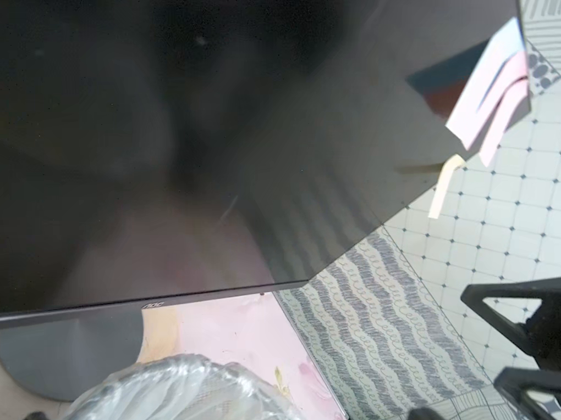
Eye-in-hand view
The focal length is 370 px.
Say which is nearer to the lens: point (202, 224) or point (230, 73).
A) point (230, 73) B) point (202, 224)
A
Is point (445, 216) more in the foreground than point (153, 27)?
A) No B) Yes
A
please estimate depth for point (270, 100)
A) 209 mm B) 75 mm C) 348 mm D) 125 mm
A
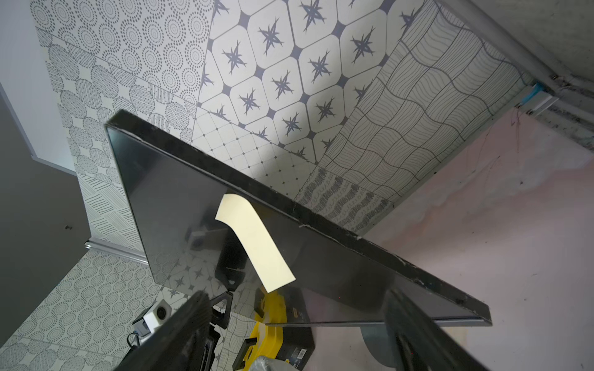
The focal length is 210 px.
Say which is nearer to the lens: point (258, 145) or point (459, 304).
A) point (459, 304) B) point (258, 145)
A
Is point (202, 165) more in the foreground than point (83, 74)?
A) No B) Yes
B
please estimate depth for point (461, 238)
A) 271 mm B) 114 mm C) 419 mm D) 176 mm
C
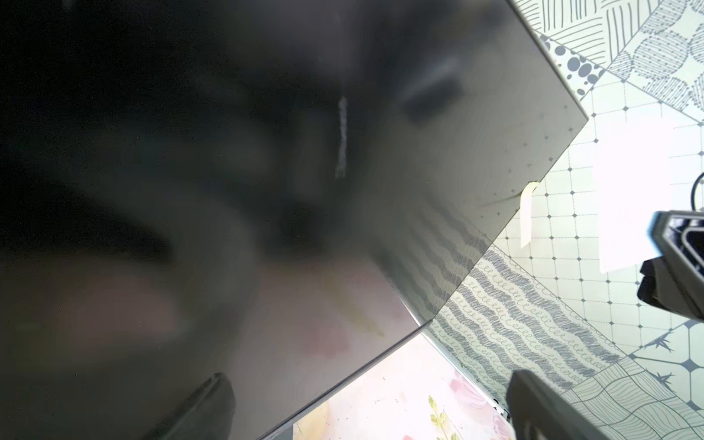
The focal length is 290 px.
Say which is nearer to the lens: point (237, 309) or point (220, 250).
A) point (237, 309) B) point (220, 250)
B
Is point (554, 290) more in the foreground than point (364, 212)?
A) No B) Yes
A
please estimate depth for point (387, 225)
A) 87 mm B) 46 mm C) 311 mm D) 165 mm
D
